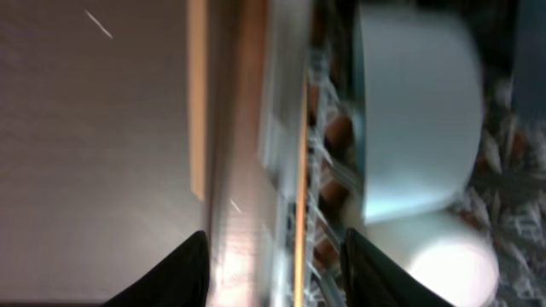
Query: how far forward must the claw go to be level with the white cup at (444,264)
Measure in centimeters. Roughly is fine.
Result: The white cup at (444,264) is 4 centimeters ahead.
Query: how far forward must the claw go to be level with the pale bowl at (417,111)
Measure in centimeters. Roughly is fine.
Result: The pale bowl at (417,111) is 4 centimeters ahead.
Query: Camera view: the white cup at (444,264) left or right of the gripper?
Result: Right, I think.
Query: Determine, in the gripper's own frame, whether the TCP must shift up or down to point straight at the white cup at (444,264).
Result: It's down.
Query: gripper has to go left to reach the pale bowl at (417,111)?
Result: No.
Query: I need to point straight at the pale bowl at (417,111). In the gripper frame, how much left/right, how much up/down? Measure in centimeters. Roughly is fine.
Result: Move 6 centimeters right and 4 centimeters up.
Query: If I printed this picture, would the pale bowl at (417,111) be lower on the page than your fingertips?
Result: No.
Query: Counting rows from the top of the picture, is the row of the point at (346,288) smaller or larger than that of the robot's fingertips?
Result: The row number is larger for the point at (346,288).
